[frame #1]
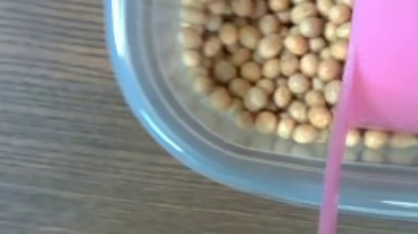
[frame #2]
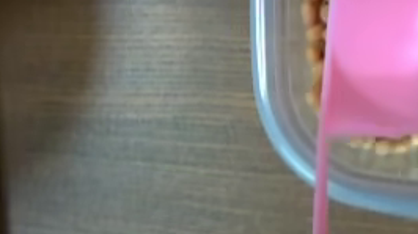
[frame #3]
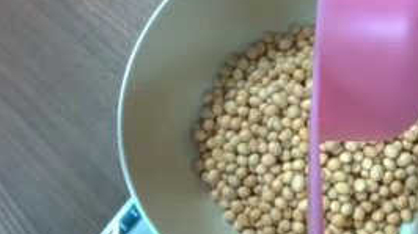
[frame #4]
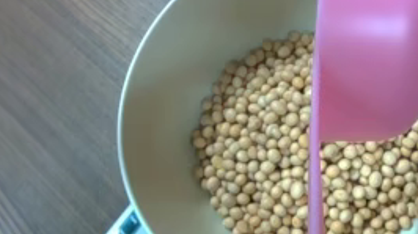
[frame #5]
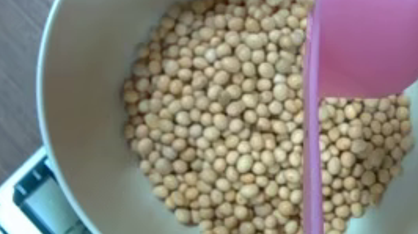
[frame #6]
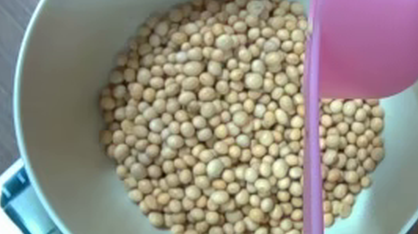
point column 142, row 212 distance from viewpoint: 24cm
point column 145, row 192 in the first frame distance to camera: 20cm
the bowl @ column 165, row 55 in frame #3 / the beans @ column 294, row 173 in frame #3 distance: 8cm
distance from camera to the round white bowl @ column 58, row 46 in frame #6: 22cm
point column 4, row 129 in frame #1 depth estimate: 20cm
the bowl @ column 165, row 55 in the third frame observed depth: 25cm
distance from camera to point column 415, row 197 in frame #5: 20cm
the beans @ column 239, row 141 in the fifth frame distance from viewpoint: 22cm
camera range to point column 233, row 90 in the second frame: 23cm
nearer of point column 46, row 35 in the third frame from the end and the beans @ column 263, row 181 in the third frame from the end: The beans @ column 263, row 181 in the third frame from the end
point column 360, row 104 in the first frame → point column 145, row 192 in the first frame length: 10cm
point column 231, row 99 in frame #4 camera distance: 27cm
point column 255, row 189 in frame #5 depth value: 22cm
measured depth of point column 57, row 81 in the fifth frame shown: 20cm
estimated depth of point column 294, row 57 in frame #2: 16cm
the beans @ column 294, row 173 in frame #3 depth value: 24cm
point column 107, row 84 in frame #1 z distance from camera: 20cm
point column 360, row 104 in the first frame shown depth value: 12cm
